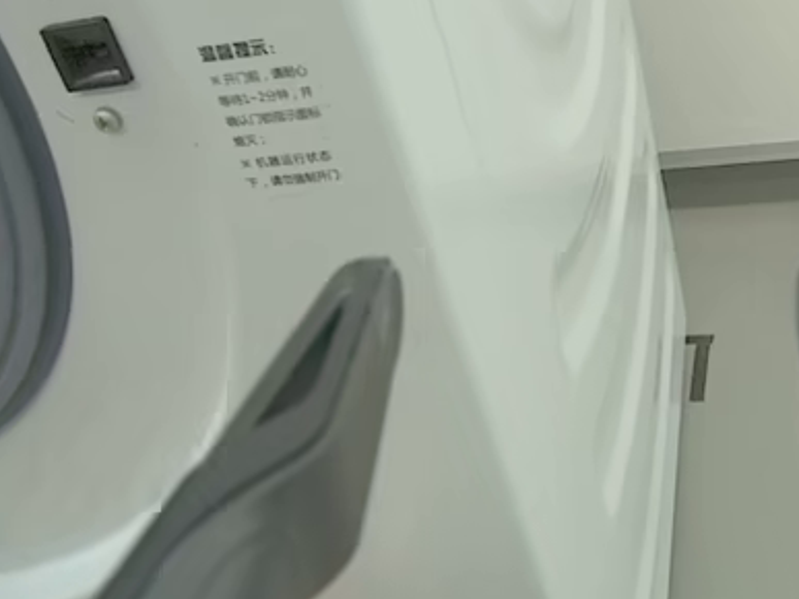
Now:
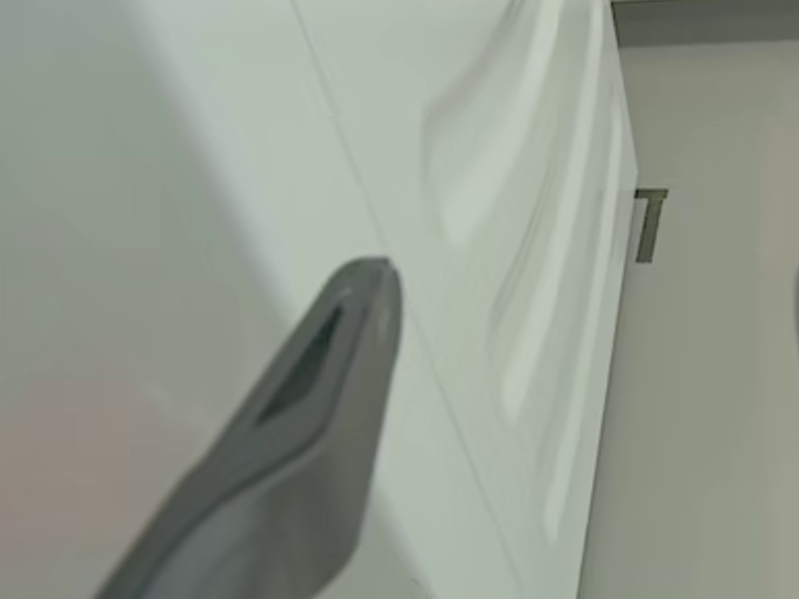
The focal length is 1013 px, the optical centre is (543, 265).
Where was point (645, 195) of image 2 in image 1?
[694, 340]
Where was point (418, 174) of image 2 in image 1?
[552, 315]
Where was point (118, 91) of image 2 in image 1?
[397, 257]
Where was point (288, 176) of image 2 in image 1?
[487, 314]
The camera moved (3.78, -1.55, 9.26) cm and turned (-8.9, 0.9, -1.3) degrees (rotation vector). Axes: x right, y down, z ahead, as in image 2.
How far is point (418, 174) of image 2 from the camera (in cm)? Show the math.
Same point in image 1: (552, 315)
Lens distortion: small
Without the rotation = (552, 315) rotated by (8.9, -0.9, 1.3) degrees = (537, 157)
Disparity in x = 537 - 418 = 119 px
Pixels from centre = 537 - 543 = -6 px
Depth = (focal length * move right - pixels from centre * move ahead) / disparity = (1013 * 3.78 - (-6) * 9.26) / 119 = (3829.14 - (-55.56)) / 119 = 3884.7 / 119 = 32.6 cm
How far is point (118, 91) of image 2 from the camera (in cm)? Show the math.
Same point in image 1: (397, 257)
Lens distortion: small
Without the rotation = (397, 257) rotated by (8.9, -0.9, 1.3) degrees = (381, 94)
Disparity in x = 381 - 118 = 263 px
Pixels from centre = 381 - 543 = -162 px
Depth = (focal length * move right - pixels from centre * move ahead) / disparity = (1013 * 3.78 - (-162) * 9.26) / 263 = (3829.14 - (-1500.12)) / 263 = 5329.26 / 263 = 20.3 cm
